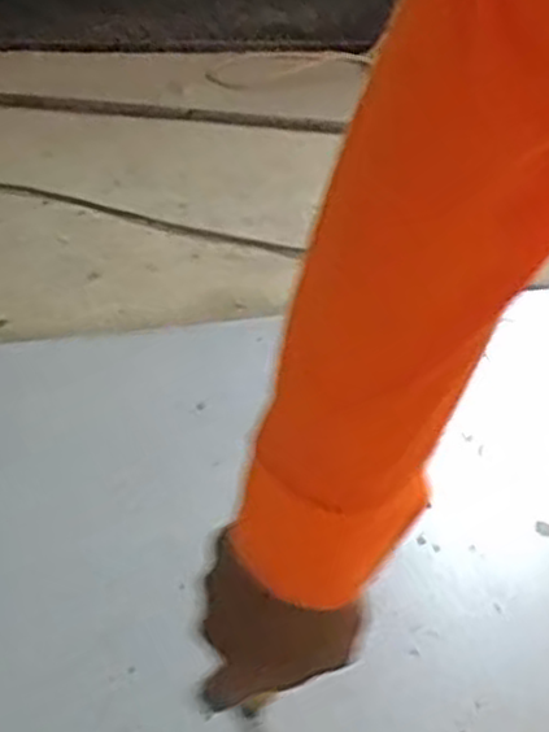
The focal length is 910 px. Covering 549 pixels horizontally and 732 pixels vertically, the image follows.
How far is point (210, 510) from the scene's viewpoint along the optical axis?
0.860 m

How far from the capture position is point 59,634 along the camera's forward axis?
0.751 metres

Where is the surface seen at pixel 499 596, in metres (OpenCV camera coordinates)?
(0.198, 0.201, 0.815)

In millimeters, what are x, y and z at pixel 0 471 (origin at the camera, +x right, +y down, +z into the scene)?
(-262, 99, 894)

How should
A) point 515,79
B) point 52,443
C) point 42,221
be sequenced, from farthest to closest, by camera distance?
point 42,221 → point 52,443 → point 515,79

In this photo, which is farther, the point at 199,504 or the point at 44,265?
the point at 44,265

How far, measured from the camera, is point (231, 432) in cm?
93.9

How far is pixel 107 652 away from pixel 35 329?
480mm

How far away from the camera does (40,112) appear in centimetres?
158.7

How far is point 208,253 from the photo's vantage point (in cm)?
127.7

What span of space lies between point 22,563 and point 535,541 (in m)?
0.466

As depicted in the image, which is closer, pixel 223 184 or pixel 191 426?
pixel 191 426

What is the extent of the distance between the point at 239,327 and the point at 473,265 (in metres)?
0.769

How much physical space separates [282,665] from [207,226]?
3.084 feet

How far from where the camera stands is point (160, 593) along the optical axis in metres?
0.777

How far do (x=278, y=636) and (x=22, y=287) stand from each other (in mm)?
799

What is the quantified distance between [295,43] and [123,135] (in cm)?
63.5

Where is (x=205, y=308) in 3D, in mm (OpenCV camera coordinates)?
(-86, -75, 1153)

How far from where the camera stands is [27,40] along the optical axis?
6.267 ft

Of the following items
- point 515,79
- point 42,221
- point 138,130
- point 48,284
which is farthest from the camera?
point 138,130

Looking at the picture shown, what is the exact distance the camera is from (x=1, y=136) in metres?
1.497

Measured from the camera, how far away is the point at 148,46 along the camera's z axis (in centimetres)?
197.6

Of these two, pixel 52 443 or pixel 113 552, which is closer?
pixel 113 552
